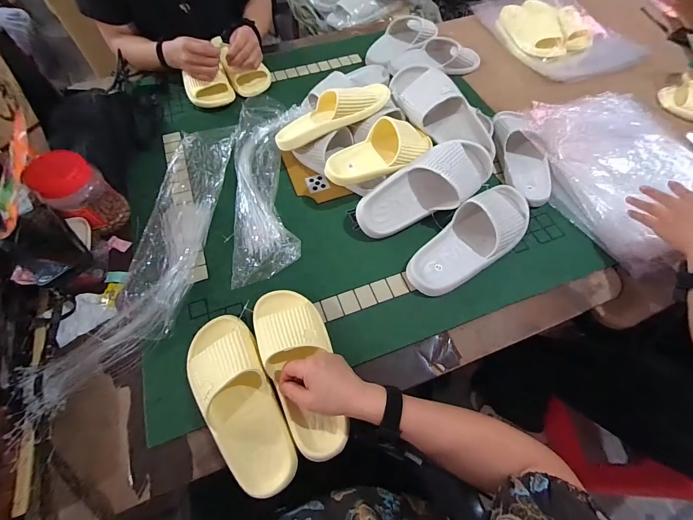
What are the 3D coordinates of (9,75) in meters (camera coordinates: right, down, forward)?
(-0.565, -0.308, 0.518)

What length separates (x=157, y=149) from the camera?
2.349 feet

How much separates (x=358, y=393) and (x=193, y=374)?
23.9 centimetres

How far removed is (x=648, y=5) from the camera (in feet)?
3.319

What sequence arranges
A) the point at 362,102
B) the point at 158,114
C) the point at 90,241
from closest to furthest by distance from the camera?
the point at 90,241, the point at 362,102, the point at 158,114

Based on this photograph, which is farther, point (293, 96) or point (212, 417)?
point (293, 96)

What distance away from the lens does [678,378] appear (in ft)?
2.145

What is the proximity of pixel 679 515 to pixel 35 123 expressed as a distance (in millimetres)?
1891

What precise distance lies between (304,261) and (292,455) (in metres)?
0.297

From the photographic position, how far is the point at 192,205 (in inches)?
24.21

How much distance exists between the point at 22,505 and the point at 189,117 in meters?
0.770

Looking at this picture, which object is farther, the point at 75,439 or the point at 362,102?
the point at 362,102

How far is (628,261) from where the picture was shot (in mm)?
582

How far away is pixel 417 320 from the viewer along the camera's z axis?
0.577 meters

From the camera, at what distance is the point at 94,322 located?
0.521m

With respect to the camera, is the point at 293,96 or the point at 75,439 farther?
the point at 293,96

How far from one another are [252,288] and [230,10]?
79.9 centimetres

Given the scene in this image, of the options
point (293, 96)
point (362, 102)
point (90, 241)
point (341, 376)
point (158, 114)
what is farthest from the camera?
point (293, 96)

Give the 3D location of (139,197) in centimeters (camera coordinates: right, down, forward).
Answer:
(-42.2, -12.7, 63.2)

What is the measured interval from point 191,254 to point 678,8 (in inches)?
71.17

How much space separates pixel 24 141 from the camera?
45.0 centimetres

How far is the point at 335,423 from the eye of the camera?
0.439 meters

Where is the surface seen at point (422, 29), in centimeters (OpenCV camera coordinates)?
(21.6, -65.1, 87.5)
